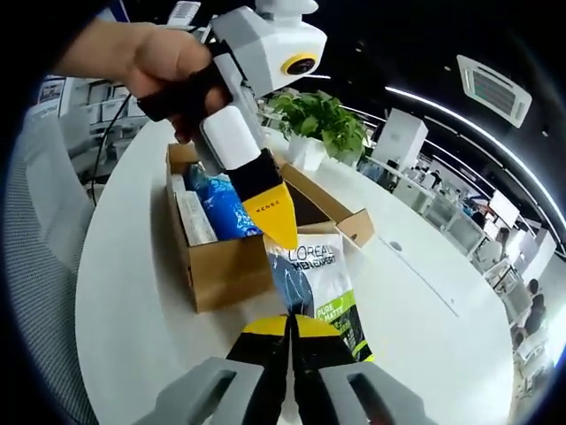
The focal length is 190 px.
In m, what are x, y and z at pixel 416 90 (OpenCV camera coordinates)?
(2.664, -2.921, 2.472)

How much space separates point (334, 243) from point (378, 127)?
21.002 feet

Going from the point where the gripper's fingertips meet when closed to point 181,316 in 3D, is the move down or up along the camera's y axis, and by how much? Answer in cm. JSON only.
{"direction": "down", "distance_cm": 3.1}

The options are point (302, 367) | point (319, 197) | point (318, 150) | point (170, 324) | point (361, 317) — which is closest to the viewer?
point (302, 367)

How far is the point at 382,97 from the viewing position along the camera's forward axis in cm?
383.6

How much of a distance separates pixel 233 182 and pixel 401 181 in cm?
328.9

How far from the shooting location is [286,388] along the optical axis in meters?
0.121

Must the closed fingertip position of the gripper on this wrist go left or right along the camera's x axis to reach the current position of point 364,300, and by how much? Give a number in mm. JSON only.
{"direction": "right", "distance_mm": 94}

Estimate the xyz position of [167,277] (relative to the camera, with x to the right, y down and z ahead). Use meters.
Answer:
(-0.139, 0.055, 0.171)

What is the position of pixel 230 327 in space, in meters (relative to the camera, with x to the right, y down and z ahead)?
(-0.060, 0.096, 0.157)

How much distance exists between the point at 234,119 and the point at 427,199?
346.9cm

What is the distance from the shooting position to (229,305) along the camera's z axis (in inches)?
6.94

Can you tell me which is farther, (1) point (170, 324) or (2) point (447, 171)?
(2) point (447, 171)

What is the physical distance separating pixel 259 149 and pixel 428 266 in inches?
20.09

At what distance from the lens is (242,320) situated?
0.169 m

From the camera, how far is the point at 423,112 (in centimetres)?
340.1

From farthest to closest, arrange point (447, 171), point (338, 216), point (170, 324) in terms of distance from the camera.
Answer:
point (447, 171)
point (338, 216)
point (170, 324)

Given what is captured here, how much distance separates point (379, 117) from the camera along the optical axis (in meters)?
4.802

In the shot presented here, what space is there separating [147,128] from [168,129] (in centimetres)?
14.6

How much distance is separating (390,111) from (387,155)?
153.9 centimetres

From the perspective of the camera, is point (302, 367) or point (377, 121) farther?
point (377, 121)

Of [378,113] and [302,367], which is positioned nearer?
[302,367]

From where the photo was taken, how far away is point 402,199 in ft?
8.890

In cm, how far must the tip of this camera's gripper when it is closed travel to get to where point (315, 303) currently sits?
0.6

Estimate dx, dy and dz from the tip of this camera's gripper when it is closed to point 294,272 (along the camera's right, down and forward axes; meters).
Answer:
(-0.010, -0.024, 0.004)

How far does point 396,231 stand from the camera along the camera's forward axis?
0.503 meters

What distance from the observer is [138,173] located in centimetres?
31.6
